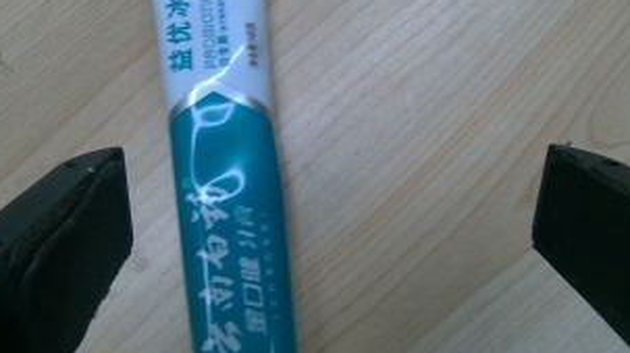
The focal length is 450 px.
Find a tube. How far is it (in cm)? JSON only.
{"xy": [221, 160], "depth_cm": 13.7}
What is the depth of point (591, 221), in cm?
7.9
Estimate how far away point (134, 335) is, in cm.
15.3
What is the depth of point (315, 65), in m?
0.161
